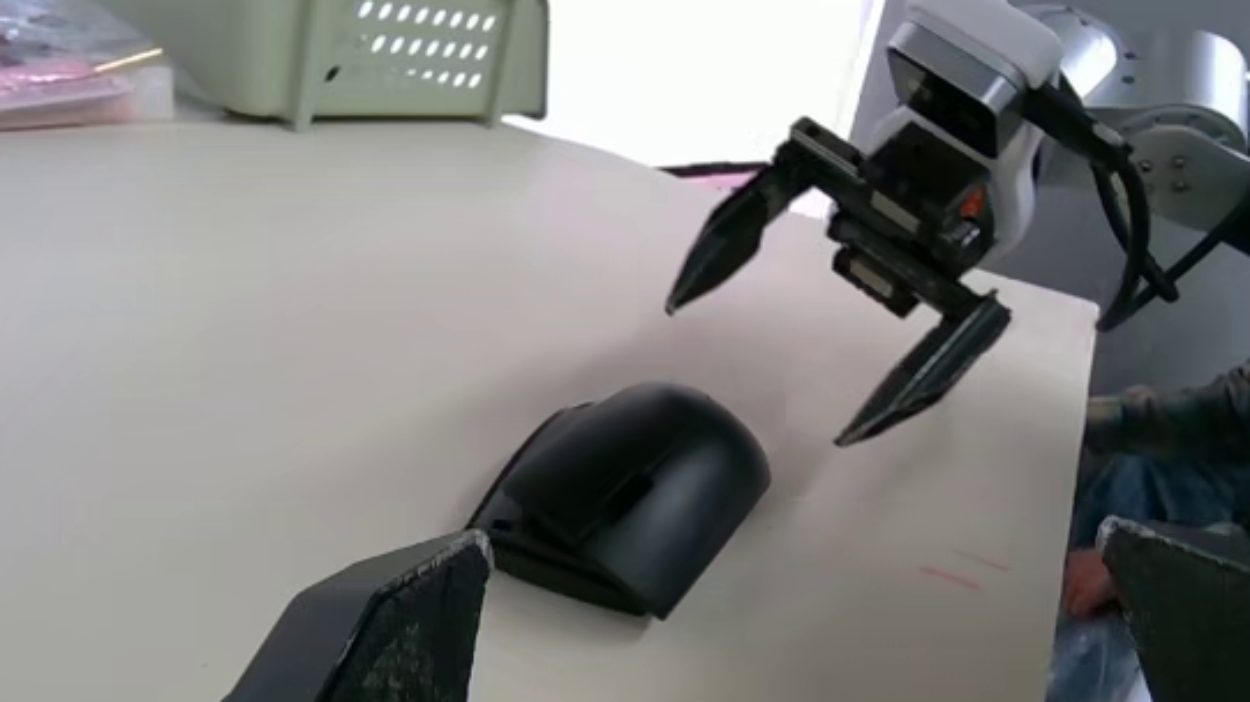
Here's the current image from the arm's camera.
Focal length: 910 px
the mouse width, estimated: 6 cm
the mouse depth value: 25 cm
